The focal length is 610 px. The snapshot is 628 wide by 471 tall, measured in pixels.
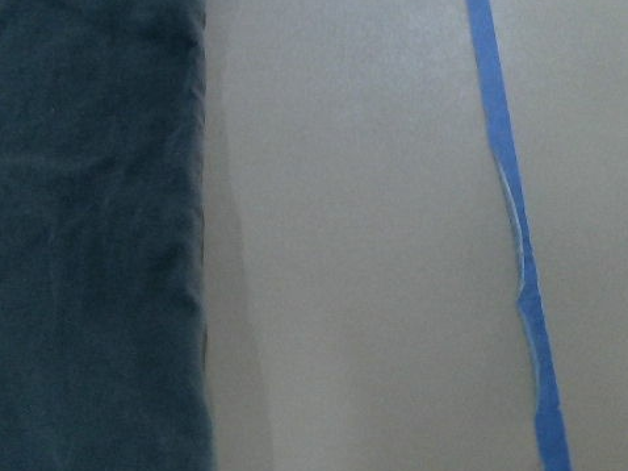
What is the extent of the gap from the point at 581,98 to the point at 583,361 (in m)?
0.104

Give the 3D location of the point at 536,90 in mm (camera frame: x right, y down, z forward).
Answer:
(91, -59, 250)

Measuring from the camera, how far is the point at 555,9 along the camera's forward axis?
25.9cm

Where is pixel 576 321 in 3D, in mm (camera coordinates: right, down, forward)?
(95, 31, 226)

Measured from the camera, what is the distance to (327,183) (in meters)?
0.249

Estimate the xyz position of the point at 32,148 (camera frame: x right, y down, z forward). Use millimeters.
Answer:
(-125, -39, 263)

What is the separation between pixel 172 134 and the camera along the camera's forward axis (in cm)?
25.6

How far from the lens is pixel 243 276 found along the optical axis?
0.242m

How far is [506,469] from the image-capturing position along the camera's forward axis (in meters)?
0.216

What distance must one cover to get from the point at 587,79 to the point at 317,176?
11.6 cm

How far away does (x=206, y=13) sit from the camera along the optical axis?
0.277 m

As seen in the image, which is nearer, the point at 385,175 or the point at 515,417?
the point at 515,417

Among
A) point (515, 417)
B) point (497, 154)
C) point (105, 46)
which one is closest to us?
point (515, 417)

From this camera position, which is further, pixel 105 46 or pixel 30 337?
pixel 105 46

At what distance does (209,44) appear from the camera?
0.272 metres

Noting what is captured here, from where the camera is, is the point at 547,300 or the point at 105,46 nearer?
the point at 547,300

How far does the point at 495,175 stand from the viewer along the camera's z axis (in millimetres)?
243

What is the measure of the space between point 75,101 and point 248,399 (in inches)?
5.97

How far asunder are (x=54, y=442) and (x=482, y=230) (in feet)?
0.594

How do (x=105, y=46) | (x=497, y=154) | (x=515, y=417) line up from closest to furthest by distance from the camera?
(x=515, y=417), (x=497, y=154), (x=105, y=46)

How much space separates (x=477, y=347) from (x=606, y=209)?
0.073m

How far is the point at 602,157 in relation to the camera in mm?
241
